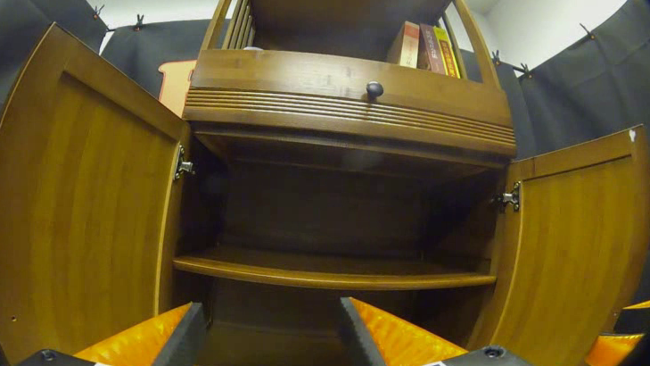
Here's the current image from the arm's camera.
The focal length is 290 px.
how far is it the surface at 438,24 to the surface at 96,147 About 907 millimetres
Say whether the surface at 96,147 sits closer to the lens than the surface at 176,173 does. Yes
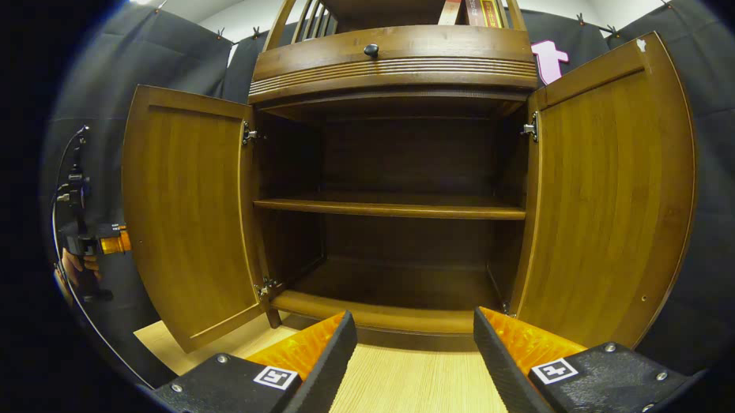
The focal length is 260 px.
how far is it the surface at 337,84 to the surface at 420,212 About 306 millimetres
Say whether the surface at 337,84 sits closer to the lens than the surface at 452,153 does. Yes
